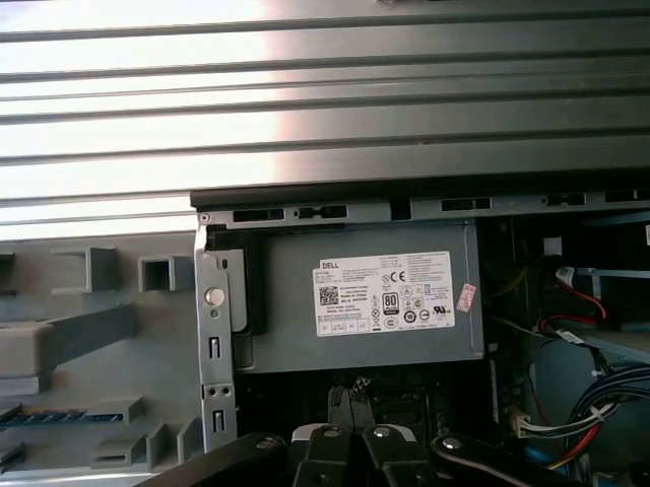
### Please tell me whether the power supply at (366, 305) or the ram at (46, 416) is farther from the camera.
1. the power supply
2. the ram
2

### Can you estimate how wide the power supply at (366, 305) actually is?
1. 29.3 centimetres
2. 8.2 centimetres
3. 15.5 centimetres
2

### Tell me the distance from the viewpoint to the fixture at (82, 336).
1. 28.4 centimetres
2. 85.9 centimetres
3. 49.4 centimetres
1

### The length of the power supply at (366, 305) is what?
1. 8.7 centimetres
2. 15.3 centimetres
2

